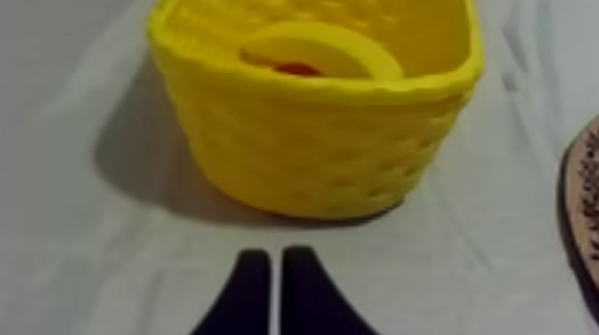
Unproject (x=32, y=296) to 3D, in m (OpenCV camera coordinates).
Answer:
(-0.155, 0.077, 0.346)

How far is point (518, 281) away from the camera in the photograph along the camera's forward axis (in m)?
0.363

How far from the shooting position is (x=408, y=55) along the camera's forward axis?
19.03 inches

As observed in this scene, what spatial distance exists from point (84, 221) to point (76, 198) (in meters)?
0.024

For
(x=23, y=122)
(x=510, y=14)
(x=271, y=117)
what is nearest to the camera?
(x=271, y=117)

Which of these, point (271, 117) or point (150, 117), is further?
point (150, 117)

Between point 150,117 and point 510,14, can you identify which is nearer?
point 150,117

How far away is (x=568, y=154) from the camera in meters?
0.435

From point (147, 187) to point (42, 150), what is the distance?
0.095 m

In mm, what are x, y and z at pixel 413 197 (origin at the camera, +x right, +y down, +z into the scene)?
(75, 20, 417)

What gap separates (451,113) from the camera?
1.170 feet

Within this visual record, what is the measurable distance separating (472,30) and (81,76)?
321 millimetres

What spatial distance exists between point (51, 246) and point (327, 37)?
270mm

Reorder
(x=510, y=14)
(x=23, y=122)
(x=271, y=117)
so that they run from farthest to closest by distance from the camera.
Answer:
(x=510, y=14), (x=23, y=122), (x=271, y=117)

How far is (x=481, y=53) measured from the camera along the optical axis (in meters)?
0.350

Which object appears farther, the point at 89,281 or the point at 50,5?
the point at 50,5

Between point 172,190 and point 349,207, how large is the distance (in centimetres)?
11.6

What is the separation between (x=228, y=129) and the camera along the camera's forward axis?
0.345 meters

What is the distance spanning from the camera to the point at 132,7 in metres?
0.599

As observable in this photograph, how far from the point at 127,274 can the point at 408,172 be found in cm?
17.7

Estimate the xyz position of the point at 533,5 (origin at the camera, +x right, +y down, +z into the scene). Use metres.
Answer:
(0.248, -0.166, 0.624)

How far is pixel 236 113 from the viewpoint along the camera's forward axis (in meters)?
0.333

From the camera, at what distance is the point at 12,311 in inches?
13.25
